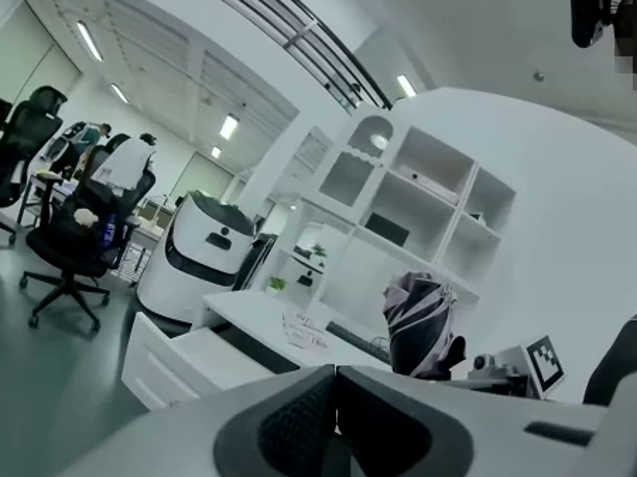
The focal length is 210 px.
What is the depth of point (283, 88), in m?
1.827
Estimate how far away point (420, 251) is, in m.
1.129
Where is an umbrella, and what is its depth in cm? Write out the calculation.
Location: (423, 319)
Opposite edges: (387, 324), (451, 324)
Apparent span = 451 - 387 = 64 px
Real span ≈ 6.9 cm
Depth = focal length * real span / apparent span = 210 * 6.9 / 64 = 22.6 cm
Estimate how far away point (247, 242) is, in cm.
142.2
